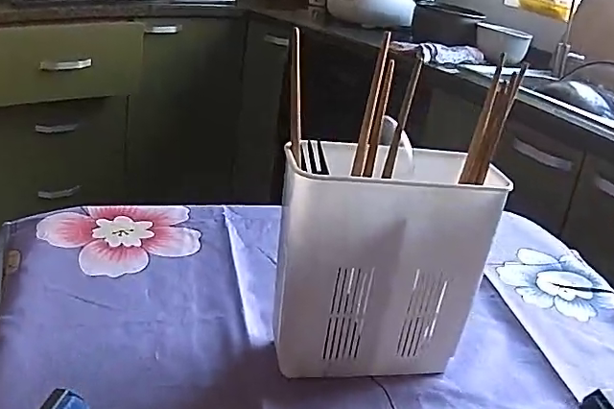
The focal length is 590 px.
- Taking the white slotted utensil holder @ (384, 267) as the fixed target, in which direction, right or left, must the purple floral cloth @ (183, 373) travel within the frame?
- Right.
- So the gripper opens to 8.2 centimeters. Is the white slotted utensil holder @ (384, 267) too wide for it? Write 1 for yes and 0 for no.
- 1
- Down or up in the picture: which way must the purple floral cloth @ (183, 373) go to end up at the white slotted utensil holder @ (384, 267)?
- Up.
